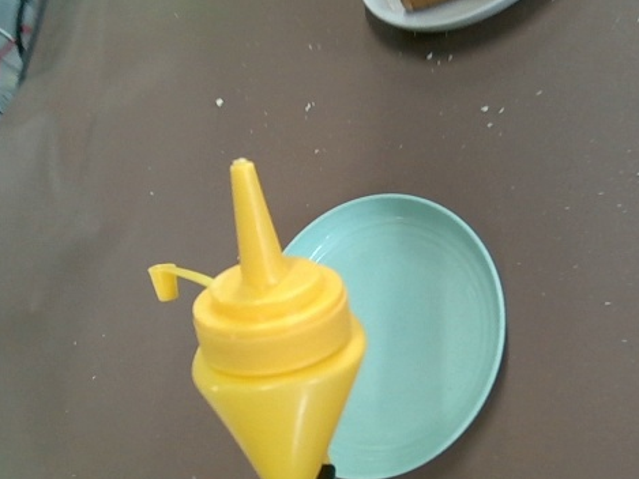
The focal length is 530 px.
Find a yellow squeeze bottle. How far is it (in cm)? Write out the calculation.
Location: (281, 339)
Opposite edges: (217, 412), (361, 359)
Size in the image = sqrt((361 - 217)^2 + (412 - 359)^2) = 153 px
Physical size ≈ 3.6 cm
Depth = focal length * physical size / size in the image = 530 * 3.6 / 153 = 12.5 cm
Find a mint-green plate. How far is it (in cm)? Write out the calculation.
Location: (417, 271)
Opposite edges: (378, 195), (434, 457)
Size in the image = sqrt((434 - 378)^2 + (457 - 195)^2) = 268 px
Physical size ≈ 18.5 cm
Depth = focal length * physical size / size in the image = 530 * 18.5 / 268 = 36.6 cm
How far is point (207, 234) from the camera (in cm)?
51.2
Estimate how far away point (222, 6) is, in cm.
59.6
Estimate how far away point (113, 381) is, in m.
0.534
